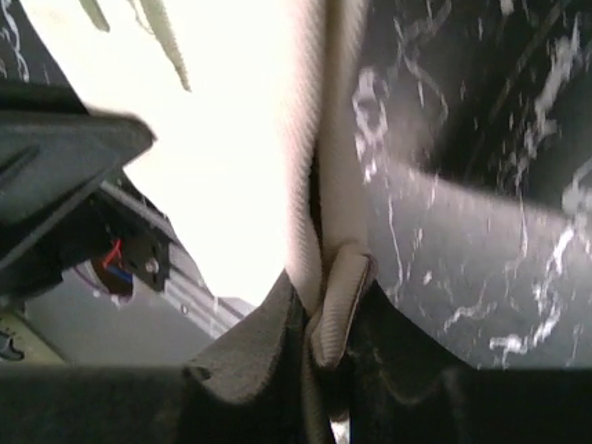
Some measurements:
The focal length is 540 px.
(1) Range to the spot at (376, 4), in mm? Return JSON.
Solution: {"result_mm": 287}
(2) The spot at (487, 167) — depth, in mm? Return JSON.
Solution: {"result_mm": 280}
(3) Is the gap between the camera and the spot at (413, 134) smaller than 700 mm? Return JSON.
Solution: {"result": true}
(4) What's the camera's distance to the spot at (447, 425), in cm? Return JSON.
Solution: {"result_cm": 3.9}
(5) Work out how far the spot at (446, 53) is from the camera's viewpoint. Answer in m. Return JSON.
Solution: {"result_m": 0.271}
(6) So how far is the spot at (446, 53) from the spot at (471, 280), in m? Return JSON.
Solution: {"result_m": 0.132}
